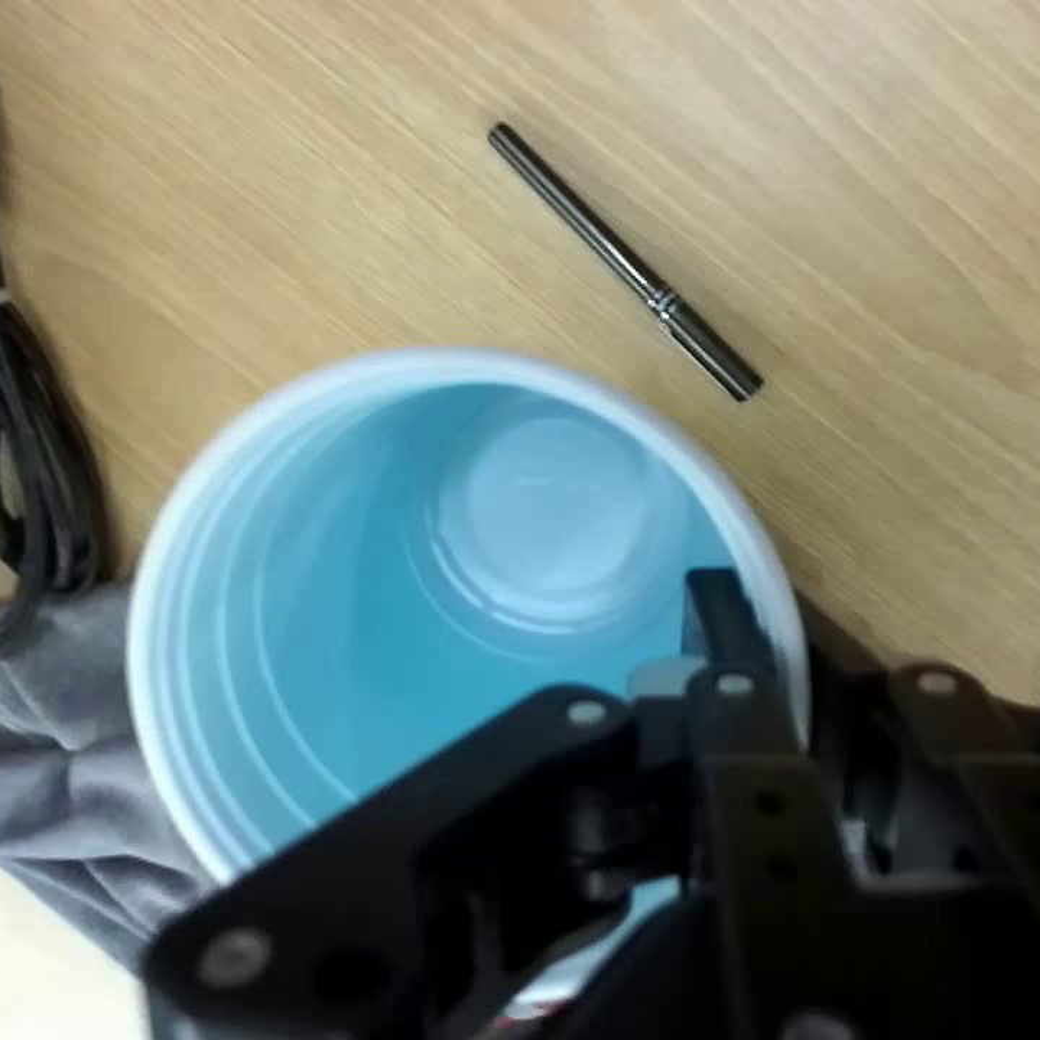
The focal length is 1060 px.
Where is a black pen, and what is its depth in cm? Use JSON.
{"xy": [681, 322], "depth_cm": 38.6}
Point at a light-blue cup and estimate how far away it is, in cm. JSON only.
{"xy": [321, 590], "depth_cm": 21.4}
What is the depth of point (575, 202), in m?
0.385
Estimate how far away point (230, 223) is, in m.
0.426
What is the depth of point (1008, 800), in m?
0.098
